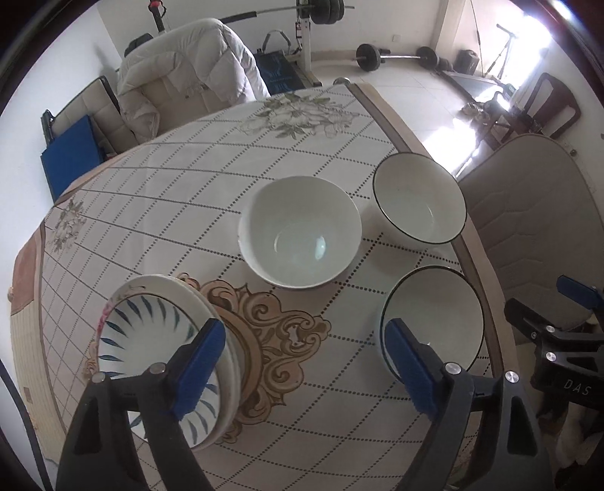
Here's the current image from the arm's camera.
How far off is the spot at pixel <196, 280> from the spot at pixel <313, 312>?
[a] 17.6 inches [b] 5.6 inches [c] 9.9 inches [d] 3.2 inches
b
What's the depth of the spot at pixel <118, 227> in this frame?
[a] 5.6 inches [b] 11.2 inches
b
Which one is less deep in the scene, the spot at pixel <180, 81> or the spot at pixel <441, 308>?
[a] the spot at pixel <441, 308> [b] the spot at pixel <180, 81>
a
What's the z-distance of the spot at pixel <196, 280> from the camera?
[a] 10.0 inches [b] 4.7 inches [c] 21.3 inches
a
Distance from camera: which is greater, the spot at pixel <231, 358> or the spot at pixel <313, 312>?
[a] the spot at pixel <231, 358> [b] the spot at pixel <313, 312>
b
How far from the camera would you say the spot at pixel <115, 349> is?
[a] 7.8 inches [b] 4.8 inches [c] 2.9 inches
a
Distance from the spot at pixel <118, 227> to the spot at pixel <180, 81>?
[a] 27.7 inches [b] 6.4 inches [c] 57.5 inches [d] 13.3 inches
a
